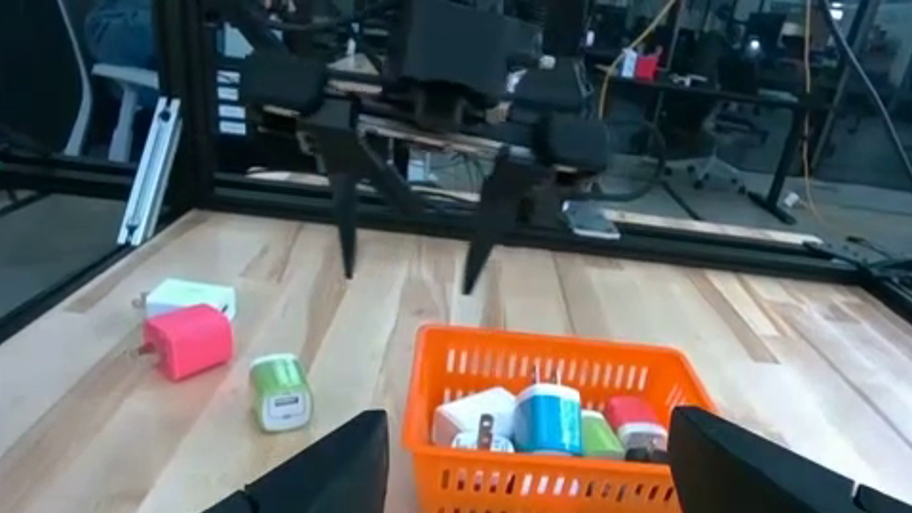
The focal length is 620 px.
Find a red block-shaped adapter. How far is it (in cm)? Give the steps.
Pixel: (190, 339)
Endpoints: (179, 310), (200, 372)
Apparent size = √((200 − 179)² + (372 − 310)²) = 65 px
Real size ≈ 3.9 cm
Distance = focal length × real size / apparent size = 620 × 3.9 / 65 = 37.2 cm
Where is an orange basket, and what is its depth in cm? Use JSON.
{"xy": [519, 494], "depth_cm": 27.7}
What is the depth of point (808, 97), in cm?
379.0
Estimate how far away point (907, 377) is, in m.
0.501
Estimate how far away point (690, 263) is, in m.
0.670
